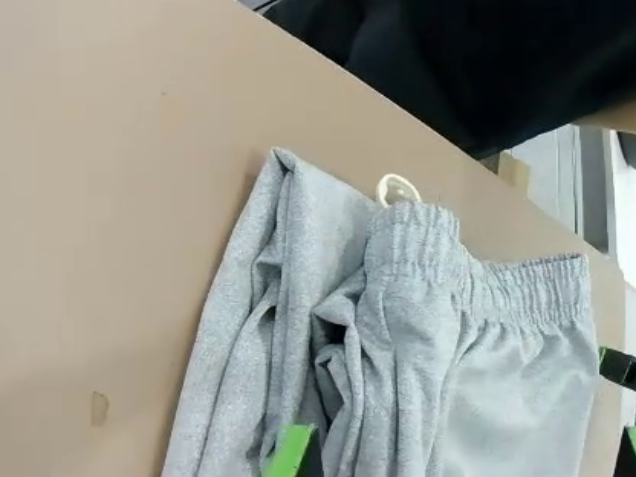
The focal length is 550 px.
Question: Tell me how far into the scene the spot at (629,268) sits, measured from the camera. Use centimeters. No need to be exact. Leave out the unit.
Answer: 85

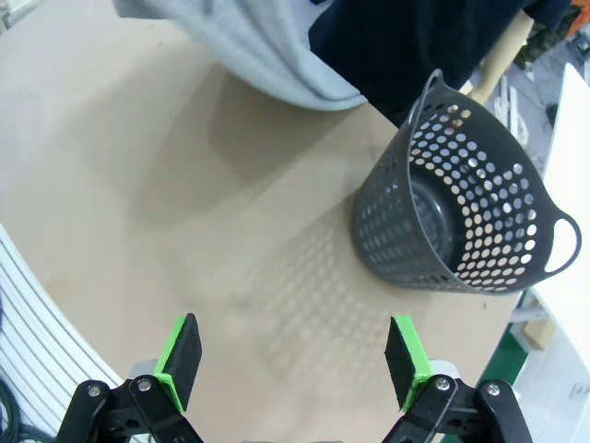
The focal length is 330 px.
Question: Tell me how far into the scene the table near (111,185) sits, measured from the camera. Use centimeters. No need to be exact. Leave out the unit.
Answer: 43

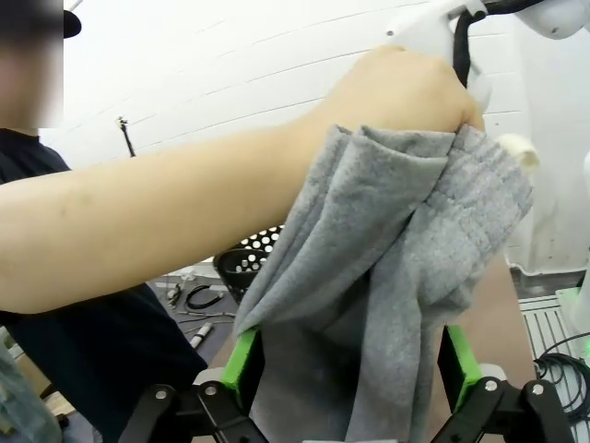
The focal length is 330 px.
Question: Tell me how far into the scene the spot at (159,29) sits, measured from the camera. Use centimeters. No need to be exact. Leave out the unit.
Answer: 177

